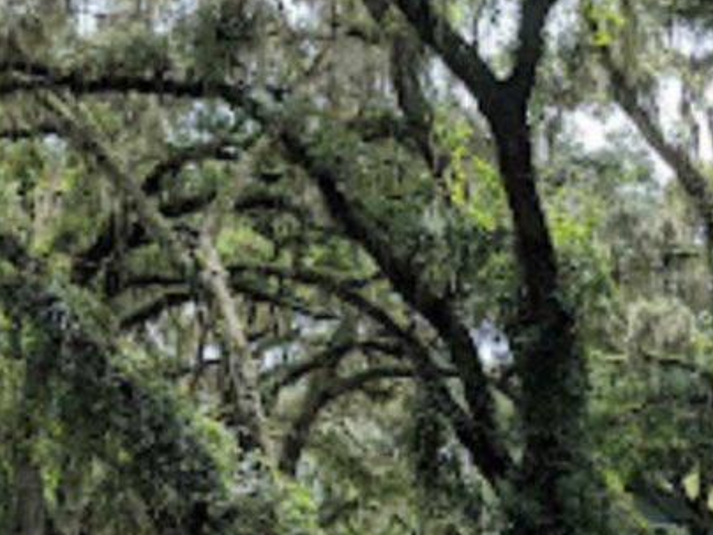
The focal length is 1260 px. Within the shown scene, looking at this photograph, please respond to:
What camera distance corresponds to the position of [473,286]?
962 cm

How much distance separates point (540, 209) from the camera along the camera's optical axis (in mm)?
8801

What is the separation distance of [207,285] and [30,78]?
94.3 inches

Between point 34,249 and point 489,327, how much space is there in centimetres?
433

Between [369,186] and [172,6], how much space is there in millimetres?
2469

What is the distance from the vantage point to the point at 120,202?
12344 mm

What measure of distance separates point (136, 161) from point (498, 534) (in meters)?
6.19

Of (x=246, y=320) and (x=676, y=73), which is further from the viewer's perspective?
(x=246, y=320)

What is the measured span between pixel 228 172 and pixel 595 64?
4.30m

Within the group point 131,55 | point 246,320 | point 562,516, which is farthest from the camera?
point 246,320

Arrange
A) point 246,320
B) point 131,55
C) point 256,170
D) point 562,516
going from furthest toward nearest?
point 246,320 → point 256,170 → point 131,55 → point 562,516

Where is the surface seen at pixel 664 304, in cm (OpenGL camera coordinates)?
(384, -48, -1674)

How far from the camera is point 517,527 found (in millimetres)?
8881

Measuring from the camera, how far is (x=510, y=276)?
9.18 m

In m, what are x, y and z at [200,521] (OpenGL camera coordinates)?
(-1.28, -2.09, -10.26)

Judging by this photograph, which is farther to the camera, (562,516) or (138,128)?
(138,128)

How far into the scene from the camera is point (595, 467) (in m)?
8.83

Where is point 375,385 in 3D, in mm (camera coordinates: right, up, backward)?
(250, -1718, -18532)

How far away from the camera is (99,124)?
13.5 m

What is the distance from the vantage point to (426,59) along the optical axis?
1059cm

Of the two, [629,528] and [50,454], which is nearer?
[629,528]

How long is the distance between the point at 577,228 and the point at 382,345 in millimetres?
5322

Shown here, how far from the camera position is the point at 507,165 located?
8663 millimetres
